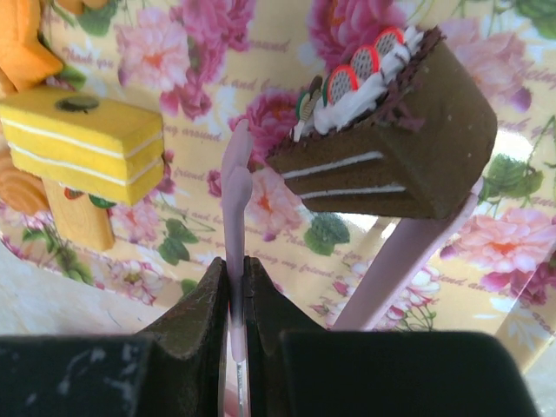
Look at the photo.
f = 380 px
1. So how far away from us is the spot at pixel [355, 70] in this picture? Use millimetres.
Close to 97 mm.
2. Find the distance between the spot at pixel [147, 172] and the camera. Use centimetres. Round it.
Looks like 16 cm.
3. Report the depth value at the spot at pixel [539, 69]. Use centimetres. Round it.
11 cm or so.
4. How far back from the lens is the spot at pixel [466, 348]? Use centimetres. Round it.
3 cm.
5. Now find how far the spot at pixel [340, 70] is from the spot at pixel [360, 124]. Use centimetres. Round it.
The distance is about 2 cm.
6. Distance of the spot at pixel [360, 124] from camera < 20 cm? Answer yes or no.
Yes
